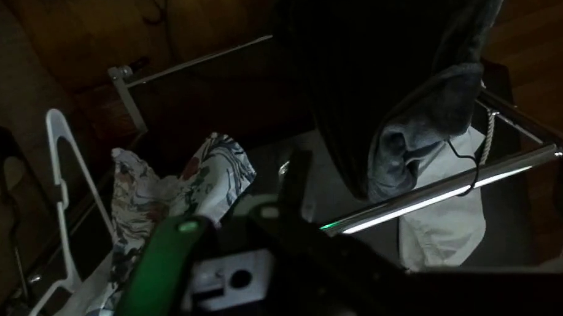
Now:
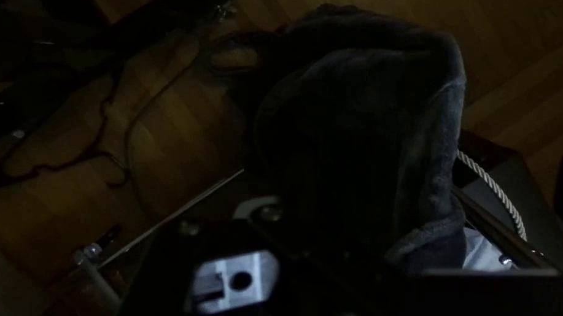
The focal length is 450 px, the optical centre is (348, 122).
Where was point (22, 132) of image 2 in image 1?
out of view
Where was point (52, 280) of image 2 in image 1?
[76, 91]
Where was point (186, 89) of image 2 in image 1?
out of view
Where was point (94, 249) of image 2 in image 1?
[126, 71]
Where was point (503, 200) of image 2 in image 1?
hidden
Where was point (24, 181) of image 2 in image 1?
out of view
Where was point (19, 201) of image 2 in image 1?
[60, 13]
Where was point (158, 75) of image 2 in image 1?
out of view
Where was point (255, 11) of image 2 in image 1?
out of view
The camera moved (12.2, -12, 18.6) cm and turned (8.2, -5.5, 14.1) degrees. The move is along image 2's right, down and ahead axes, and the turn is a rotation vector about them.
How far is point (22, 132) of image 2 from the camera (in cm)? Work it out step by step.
Match in image 1: out of view, so can't triangulate
Depth ~ 103.8 cm
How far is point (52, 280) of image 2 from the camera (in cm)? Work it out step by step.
Match in image 1: (76, 91)
Lens distortion: small
With the camera's turn undone = (76, 91) rotated by (-8.2, 5.5, -14.1) degrees = (137, 214)
Disparity in x = 137 - 52 = 85 px
Pixels from centre = 137 - 348 = -211 px
Depth = (focal length * move right - pixels from centre * move ahead) / disparity = (450 * 12.2 - (-211) * 18.6) / 85 = (5490 - (-3924.6)) / 85 = 9414.6 / 85 = 110.8 cm
